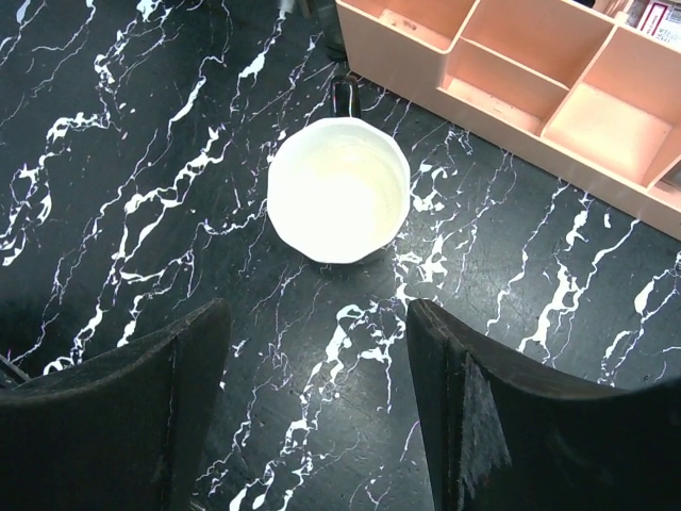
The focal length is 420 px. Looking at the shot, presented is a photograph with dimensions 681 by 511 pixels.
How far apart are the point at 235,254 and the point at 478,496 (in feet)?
0.996

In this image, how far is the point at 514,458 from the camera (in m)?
0.065

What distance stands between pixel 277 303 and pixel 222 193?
0.352 ft

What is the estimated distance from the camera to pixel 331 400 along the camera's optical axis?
34.1cm

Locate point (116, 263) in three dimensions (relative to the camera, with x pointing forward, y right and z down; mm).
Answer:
(371, -201, 4)

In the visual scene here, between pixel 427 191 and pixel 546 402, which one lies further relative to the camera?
pixel 427 191

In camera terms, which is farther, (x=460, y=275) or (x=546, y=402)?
(x=460, y=275)

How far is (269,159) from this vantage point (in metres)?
0.360

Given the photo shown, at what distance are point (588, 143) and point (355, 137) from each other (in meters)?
0.185

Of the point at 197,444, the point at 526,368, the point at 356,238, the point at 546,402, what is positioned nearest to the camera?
the point at 546,402

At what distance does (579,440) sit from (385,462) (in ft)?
1.026

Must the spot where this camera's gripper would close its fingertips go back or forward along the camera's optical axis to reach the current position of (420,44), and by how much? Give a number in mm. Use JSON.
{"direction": "forward", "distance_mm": 112}

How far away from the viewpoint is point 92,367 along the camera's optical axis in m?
0.083

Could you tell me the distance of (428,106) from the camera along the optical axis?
33.9cm

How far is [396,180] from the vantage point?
0.764ft

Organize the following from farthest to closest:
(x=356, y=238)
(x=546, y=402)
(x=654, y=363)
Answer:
(x=654, y=363) → (x=356, y=238) → (x=546, y=402)

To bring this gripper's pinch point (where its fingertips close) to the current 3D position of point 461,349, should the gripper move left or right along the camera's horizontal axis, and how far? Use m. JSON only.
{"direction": "right", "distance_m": 0.035}

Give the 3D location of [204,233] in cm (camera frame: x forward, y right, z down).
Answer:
(36.2, -11.8, -2.2)

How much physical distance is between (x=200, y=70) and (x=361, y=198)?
0.236 meters

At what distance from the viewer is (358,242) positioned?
23.2 centimetres

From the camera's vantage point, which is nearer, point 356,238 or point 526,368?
point 526,368

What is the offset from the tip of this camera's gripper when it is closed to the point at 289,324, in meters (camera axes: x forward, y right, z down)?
(0.199, -0.035, 0.037)

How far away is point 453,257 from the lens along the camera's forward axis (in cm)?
33.6

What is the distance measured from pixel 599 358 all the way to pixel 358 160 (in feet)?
0.799

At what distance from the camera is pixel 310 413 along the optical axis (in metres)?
0.342

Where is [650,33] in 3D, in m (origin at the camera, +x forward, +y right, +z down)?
(0.300, 0.224, -0.163)

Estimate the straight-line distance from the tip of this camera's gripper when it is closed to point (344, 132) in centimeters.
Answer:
12.6
